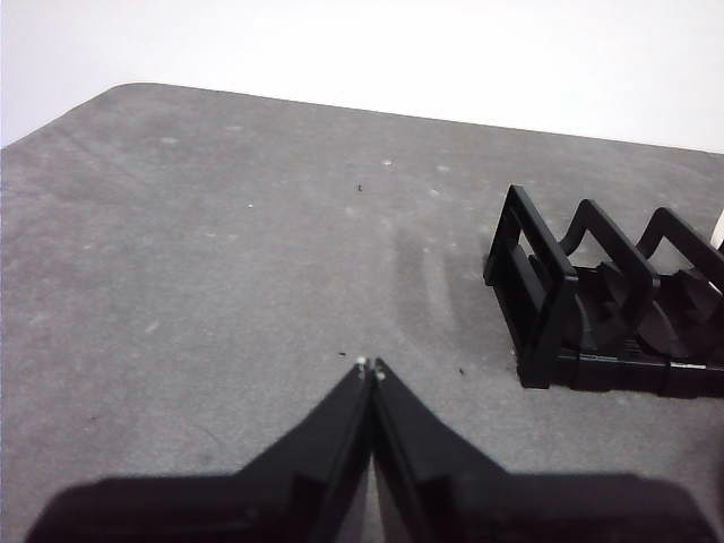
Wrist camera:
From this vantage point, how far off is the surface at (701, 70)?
69.1 cm
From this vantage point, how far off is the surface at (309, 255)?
38.6 cm
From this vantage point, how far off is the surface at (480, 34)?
67.5 cm
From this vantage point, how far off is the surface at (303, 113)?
67.1 cm
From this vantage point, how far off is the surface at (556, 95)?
71.6 cm
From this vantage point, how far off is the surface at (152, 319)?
30.6 cm
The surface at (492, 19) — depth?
66.6 cm
